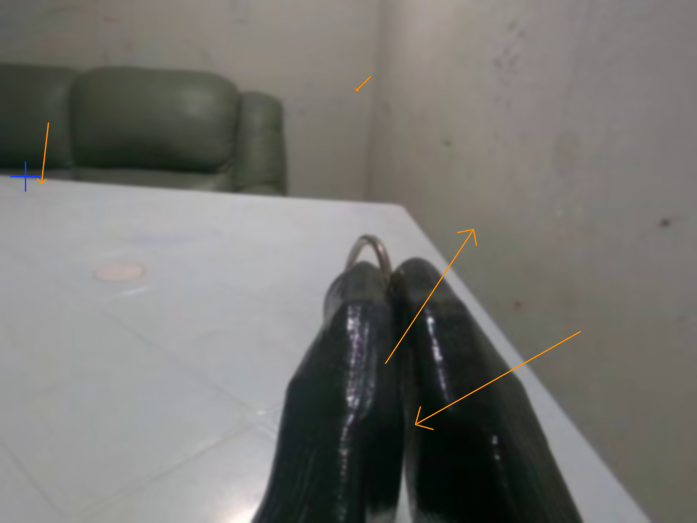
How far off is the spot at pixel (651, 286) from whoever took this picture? 40.2 cm
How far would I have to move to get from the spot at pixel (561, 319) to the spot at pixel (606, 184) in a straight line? 16.7 cm
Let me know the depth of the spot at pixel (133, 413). 27.7 cm
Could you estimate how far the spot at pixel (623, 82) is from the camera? 44.6 cm
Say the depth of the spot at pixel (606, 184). 46.6 cm
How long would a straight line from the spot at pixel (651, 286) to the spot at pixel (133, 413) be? 43.6 cm
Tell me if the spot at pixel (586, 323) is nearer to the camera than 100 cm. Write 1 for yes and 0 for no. 1
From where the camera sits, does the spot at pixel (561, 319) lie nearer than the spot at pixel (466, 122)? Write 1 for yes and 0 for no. 1
